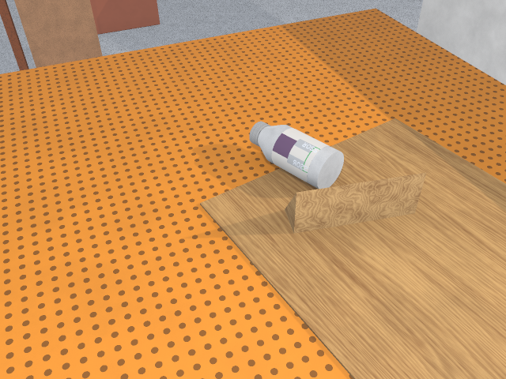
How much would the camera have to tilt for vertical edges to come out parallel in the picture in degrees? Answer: 41
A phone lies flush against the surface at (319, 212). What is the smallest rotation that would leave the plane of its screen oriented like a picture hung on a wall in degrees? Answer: 0
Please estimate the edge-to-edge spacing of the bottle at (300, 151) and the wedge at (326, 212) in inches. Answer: 0.7
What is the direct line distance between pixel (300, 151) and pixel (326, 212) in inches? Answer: 3.3
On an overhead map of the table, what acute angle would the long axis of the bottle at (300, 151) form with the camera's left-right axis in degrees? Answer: 44
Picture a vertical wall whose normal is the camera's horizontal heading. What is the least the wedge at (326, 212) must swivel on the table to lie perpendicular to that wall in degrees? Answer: 78
